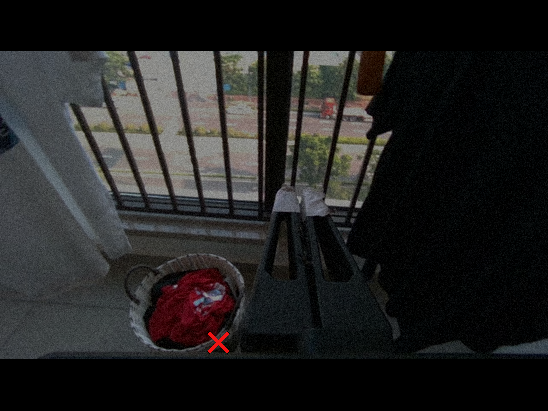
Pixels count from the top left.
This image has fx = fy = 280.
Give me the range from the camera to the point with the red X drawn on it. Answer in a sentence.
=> It's 0.811 meters away.
